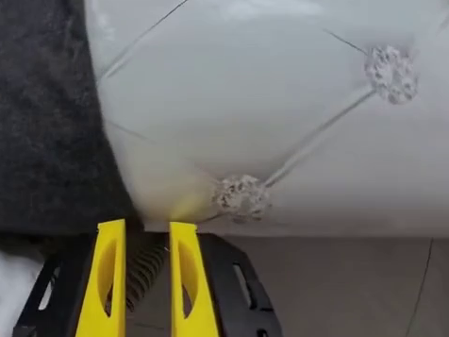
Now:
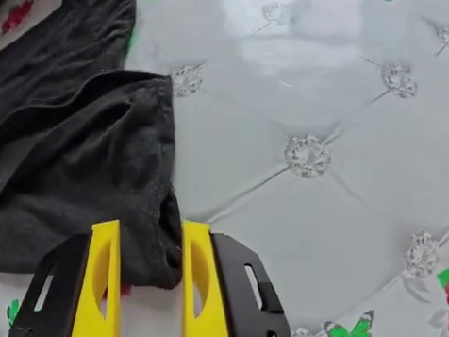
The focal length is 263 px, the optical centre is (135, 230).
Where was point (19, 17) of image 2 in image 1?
out of view
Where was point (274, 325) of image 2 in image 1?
on the gripper
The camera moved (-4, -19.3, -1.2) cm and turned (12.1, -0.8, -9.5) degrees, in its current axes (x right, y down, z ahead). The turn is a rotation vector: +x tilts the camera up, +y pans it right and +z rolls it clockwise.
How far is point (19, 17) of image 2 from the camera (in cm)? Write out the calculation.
Same point in image 1: out of view, so can't triangulate
Depth by eye ~ 34.7 cm
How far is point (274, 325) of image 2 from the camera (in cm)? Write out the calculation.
Same point in image 1: it moves with the camera, so can't triangulate
Depth by eye ~ 7.1 cm
